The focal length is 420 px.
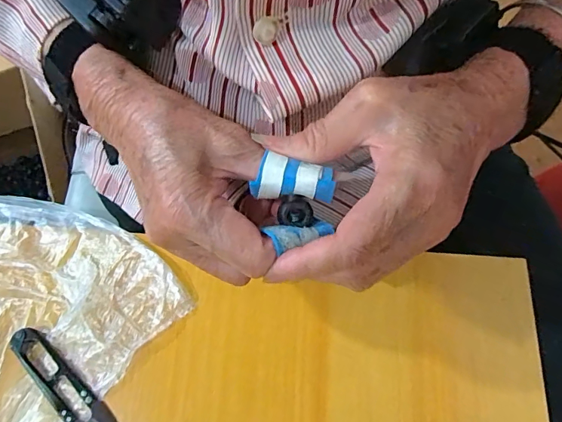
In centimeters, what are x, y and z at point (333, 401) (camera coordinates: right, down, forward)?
(3.2, 11.8, 26.1)

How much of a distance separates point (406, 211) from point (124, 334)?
19.7 centimetres

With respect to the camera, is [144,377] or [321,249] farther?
[144,377]

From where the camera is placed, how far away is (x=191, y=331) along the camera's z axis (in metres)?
0.28

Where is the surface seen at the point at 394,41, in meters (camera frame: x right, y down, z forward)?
(0.058, -0.087, 0.222)

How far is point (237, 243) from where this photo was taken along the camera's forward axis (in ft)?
0.61

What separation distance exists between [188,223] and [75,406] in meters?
0.16

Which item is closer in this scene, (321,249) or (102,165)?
(321,249)

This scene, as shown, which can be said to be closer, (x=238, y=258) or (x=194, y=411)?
(x=238, y=258)

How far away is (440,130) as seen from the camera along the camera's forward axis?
192mm

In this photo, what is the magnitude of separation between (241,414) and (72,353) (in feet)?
0.38

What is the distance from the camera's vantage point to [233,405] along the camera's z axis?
0.849 ft

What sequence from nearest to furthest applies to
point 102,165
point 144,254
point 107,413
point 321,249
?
point 321,249 < point 107,413 < point 144,254 < point 102,165

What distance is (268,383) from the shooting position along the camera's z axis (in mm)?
264

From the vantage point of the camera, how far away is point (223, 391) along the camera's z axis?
26.1 cm

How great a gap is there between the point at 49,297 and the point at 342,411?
207 mm

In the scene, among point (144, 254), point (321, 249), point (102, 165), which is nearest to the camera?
point (321, 249)

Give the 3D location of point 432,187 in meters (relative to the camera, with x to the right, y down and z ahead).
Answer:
(0.062, -0.010, 0.177)

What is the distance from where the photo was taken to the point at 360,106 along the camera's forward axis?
0.20 meters

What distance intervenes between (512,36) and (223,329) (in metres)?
0.24

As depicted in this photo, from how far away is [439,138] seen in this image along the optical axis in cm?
19.0

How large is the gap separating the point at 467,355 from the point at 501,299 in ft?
0.14

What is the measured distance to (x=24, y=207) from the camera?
31.8cm
